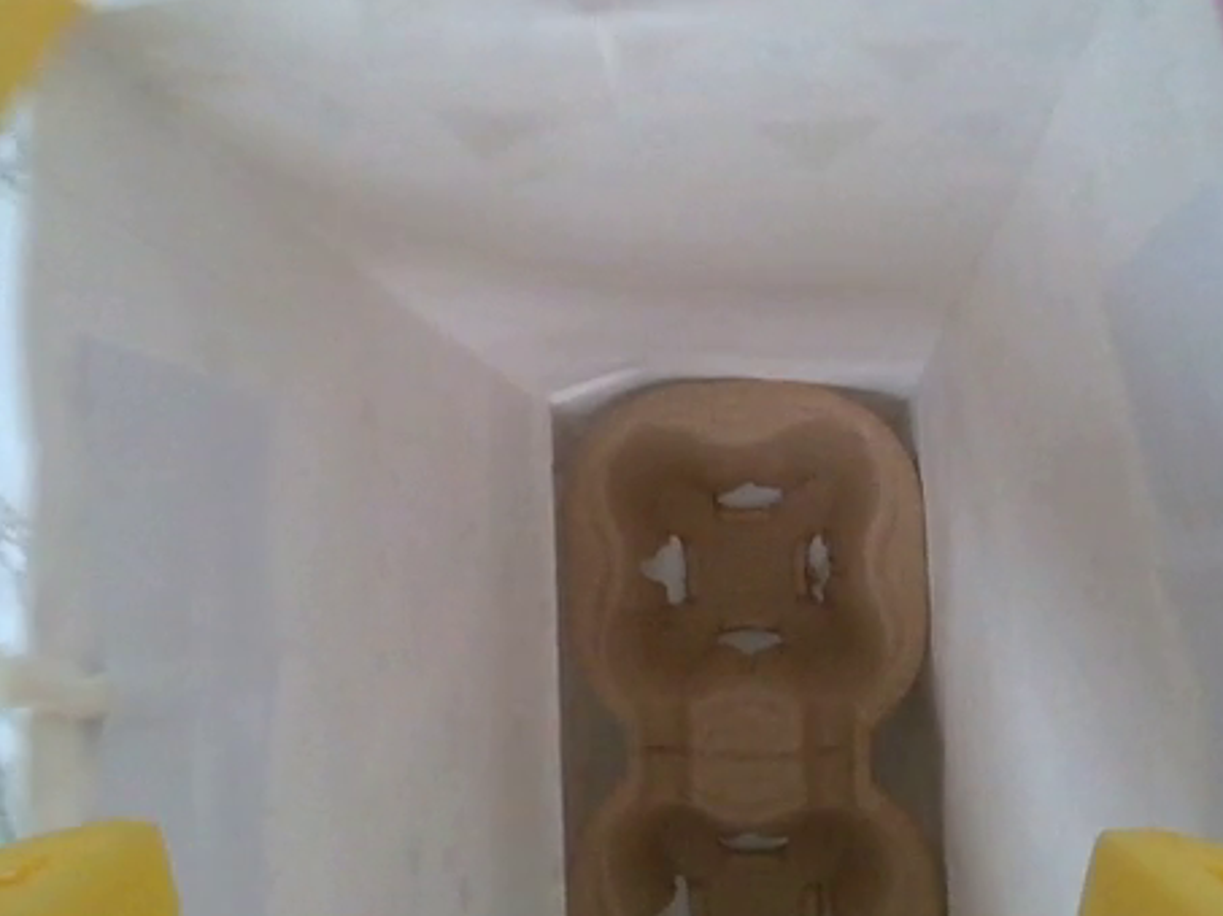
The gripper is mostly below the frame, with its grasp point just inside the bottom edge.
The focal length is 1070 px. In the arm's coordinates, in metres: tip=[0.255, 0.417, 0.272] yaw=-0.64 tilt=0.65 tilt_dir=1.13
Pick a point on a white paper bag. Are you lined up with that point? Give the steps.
White paper bag: pixel (371, 214)
Spot straight below the gripper: (744, 723)
Offset right in the image ≈ -0.052 m
Offset up in the image ≈ 0.091 m
Image right, in the arm's axes = (cos(yaw), sin(yaw)) = (cos(-0.64), sin(-0.64)) = (0.802, -0.597)
Image up, in the arm's axes = (-sin(yaw), cos(yaw)) = (0.597, 0.802)
Move = offset right × image right + offset up × image up = -0.052 × (0.802, -0.597) + 0.091 × (0.597, 0.802) = (0.013, 0.104) m
Target = tip + move = (0.255, 0.417) + (0.013, 0.104) = (0.268, 0.521) m
Length of the move = √(0.013² + 0.104²) = 0.105 m
Lined up (within 0.02 m)? 0.105 ≥ 0.02, so no
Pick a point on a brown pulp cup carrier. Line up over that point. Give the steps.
Brown pulp cup carrier: pixel (757, 903)
Spot straight below the gripper: (744, 723)
Offset right in the image ≈ 0.001 m
Offset up in the image ≈ -0.057 m
Image right, in the arm's axes = (cos(yaw), sin(yaw)) = (cos(-0.64), sin(-0.64)) = (0.802, -0.597)
Image up, in the arm's axes = (-sin(yaw), cos(yaw)) = (0.597, 0.802)
Move = offset right × image right + offset up × image up = 0.001 × (0.802, -0.597) + (-0.057) × (0.597, 0.802) = (-0.033, -0.046) m
Target = tip + move = (0.255, 0.417) + (-0.033, -0.046) = (0.222, 0.371) m
Length of the move = √((-0.033)² + (-0.046)²) = 0.057 m
Lined up before moving (within 0.02 m)? 0.057 ≥ 0.02, so no
